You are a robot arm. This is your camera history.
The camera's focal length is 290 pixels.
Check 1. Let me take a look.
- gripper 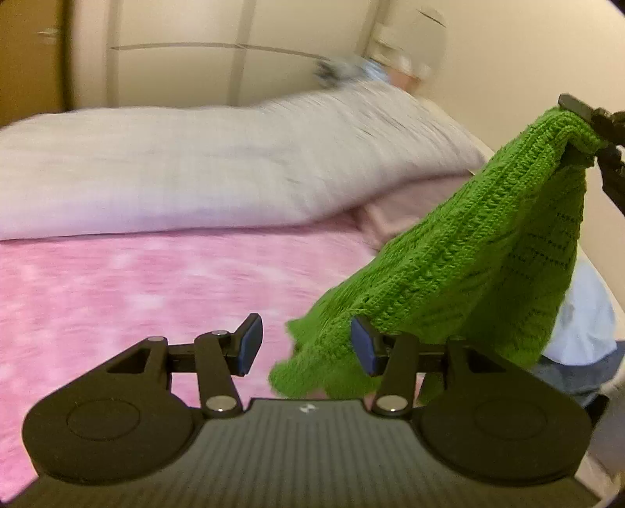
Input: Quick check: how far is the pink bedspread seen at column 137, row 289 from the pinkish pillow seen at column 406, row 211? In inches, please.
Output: around 26.2 in
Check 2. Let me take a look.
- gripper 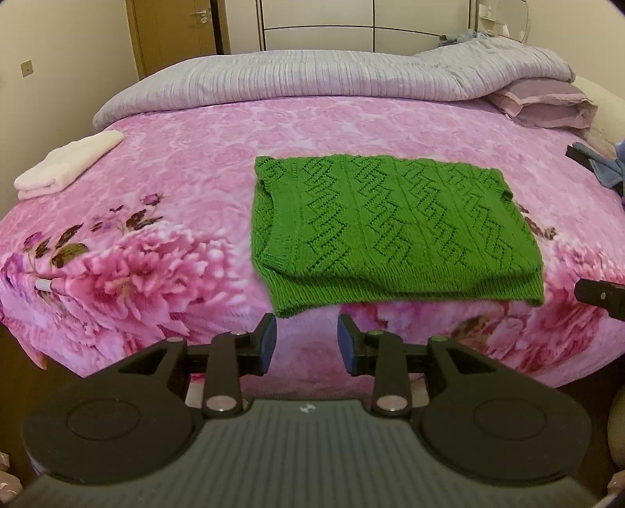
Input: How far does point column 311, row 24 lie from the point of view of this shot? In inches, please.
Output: around 66.5 in
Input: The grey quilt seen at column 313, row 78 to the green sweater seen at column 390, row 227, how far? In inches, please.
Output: around 28.7 in
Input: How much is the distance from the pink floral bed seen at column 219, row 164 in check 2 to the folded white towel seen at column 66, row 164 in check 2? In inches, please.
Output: around 16.7 in
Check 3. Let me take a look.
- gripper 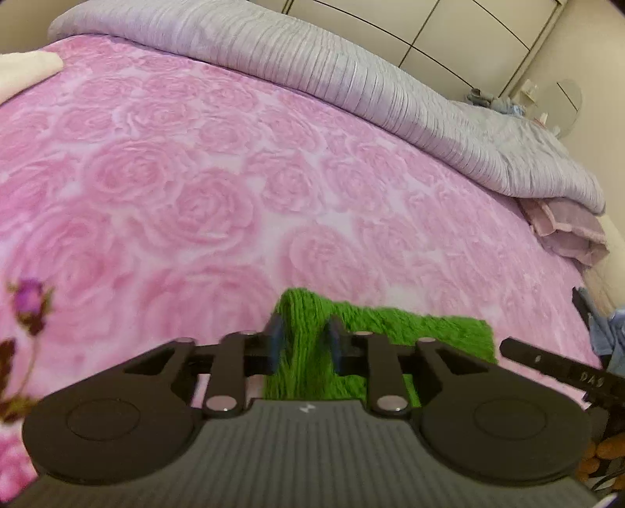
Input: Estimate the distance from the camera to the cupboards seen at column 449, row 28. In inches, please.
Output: around 53.1 in
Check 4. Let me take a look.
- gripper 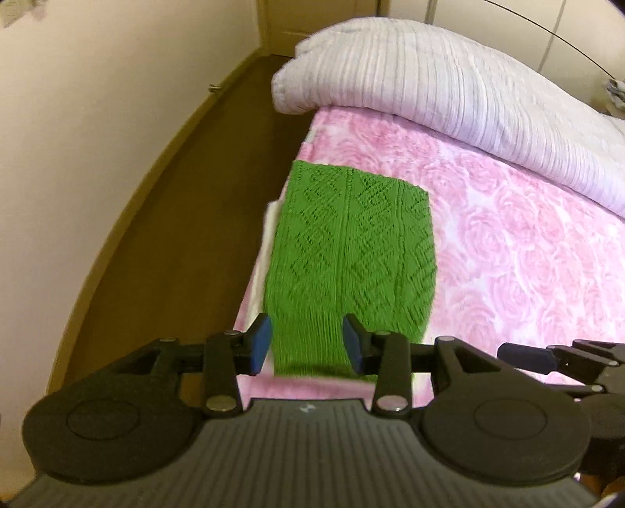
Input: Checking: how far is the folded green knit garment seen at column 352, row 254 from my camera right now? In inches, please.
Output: around 13.4 in
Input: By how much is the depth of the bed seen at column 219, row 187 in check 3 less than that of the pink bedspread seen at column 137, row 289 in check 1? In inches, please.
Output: 8.5 in
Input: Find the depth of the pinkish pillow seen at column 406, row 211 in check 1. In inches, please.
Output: around 28.6 in
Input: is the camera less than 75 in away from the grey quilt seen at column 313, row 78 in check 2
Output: yes
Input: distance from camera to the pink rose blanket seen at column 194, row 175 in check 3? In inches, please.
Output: around 11.6 in
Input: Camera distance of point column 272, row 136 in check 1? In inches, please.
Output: around 32.5 in
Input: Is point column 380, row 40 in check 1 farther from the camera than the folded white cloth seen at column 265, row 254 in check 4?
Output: yes
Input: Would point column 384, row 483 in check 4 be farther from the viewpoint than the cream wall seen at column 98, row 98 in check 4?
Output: no
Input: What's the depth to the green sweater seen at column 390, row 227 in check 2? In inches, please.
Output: around 12.9 in
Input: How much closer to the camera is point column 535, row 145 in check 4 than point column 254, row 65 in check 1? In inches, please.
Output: 42.3 in
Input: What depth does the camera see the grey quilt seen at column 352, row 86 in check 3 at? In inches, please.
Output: around 22.3 in
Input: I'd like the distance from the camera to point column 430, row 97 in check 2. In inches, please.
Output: around 32.8 in
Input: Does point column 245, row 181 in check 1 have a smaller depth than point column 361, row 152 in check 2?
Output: no
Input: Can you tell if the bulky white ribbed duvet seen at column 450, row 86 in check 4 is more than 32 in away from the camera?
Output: no
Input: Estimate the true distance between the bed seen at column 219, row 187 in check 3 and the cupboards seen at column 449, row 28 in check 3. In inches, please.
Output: around 80.4 in
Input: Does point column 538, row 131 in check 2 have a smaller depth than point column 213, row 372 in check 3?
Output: no
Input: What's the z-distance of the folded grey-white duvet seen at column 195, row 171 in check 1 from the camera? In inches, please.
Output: around 25.3 in
